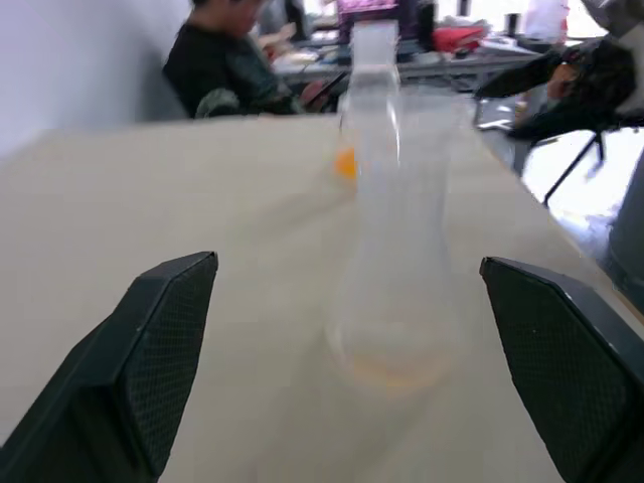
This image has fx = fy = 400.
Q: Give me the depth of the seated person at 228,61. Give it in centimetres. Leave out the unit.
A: 96.5
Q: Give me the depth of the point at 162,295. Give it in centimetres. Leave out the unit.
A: 7.0
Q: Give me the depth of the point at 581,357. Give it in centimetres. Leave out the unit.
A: 6.5
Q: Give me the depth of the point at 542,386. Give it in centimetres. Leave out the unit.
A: 7.5
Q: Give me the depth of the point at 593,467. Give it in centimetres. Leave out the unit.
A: 6.3
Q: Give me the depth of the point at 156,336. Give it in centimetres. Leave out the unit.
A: 6.6
